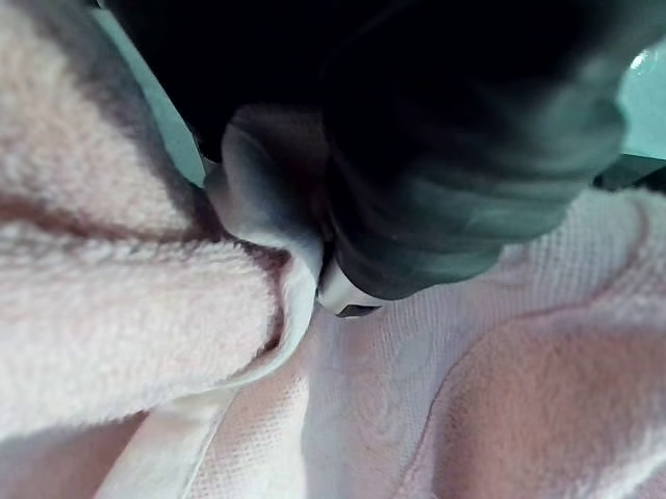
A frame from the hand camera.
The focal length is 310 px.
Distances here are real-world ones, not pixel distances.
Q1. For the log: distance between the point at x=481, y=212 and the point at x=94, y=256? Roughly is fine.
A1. Approximately 89 mm.

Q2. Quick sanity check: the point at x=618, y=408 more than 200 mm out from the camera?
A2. No.

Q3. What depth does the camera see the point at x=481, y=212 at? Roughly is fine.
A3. Approximately 71 mm.

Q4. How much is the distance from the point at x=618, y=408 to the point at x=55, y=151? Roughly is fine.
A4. Approximately 161 mm.

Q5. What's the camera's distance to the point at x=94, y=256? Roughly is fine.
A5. Approximately 72 mm.

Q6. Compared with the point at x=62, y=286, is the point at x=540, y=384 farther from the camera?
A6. Yes.

